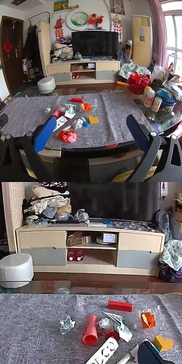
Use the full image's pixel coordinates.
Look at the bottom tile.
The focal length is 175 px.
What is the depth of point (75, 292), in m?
0.64
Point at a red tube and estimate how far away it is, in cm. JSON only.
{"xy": [91, 330], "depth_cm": 41.5}
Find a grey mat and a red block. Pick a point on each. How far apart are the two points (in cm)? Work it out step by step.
Grey mat: pixel (10, 339), depth: about 43.2 cm
Red block: pixel (119, 305), depth: about 53.1 cm
Difference in the image plane: about 32.3 cm
Depth difference = 53.1 - 43.2 = 9.9 cm
Distance = sqrt(difference in the image plane^2 + depth difference^2) = sqrt(32.3^2 + 9.9^2) = 33.8 cm
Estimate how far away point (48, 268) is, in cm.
177.0
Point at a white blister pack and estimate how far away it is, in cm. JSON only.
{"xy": [100, 356], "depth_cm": 35.5}
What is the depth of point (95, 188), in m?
1.67
